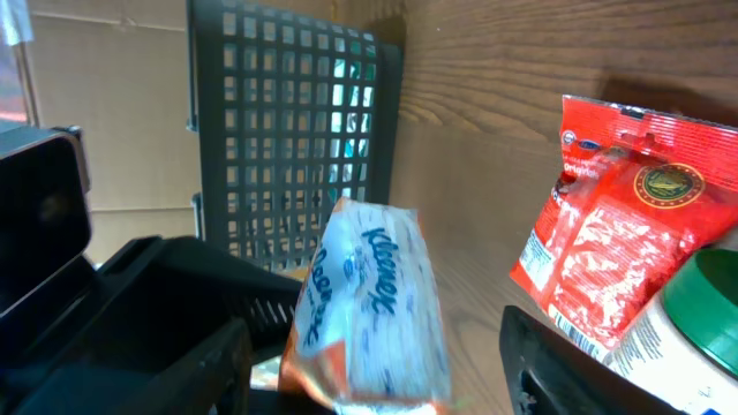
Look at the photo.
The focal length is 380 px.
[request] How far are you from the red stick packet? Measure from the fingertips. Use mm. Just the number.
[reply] 182
